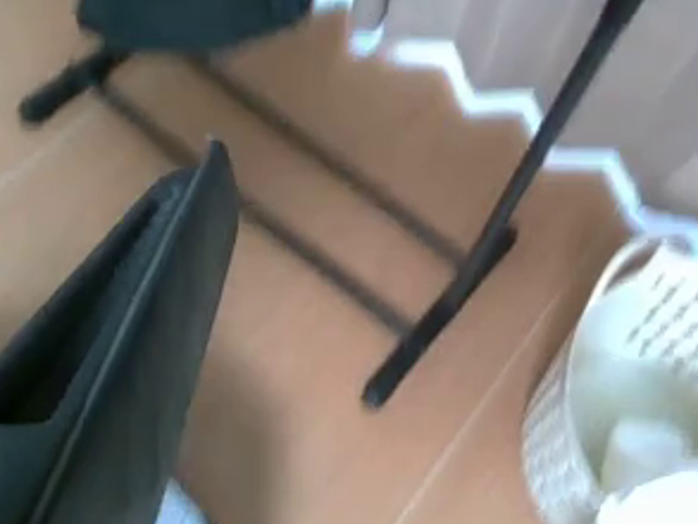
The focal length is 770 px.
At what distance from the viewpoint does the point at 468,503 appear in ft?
3.88

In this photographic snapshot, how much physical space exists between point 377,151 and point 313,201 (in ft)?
0.53

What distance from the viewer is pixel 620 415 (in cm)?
121.6

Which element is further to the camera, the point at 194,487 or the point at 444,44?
the point at 444,44

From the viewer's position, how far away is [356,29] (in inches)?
59.38

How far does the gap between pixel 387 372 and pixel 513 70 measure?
0.61 metres

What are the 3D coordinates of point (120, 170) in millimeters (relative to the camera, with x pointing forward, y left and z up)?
(1339, 376, 157)

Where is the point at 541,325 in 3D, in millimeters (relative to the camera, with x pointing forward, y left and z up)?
(1315, -342, -111)

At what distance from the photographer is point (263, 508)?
45.58 inches

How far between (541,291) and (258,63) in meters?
0.69

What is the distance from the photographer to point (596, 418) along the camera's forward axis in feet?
3.97

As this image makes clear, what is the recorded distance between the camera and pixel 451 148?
1.45 m

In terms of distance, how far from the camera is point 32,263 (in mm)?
1251

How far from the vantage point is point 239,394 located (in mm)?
1221

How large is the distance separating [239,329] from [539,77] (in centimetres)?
69.5

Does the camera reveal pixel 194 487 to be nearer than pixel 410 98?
Yes

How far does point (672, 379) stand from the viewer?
4.071ft

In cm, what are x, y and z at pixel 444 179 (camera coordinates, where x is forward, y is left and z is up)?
(141.4, -18.3, 15.5)

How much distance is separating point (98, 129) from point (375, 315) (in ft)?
1.88

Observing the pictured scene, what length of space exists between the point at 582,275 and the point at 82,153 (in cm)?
89.7
